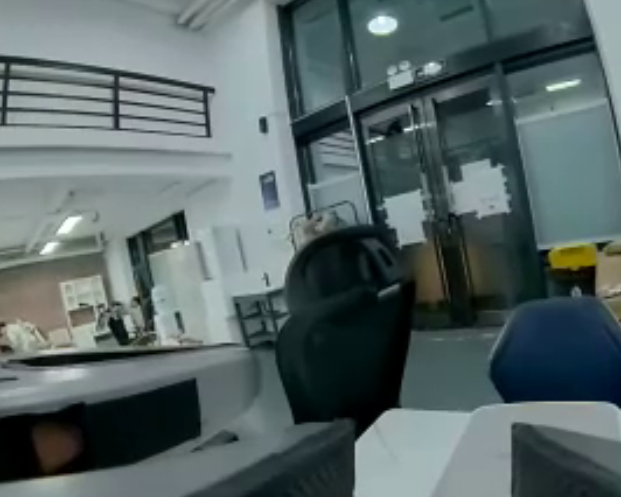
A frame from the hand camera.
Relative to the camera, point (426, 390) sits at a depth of two hundred thirty-two centimetres.
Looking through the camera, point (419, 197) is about three hundred forty centimetres away.
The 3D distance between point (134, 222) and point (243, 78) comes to three hundred fifty-five centimetres.
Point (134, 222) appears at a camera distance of six hundred sixty-five centimetres.
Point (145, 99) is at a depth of four hundred thirty-eight centimetres.
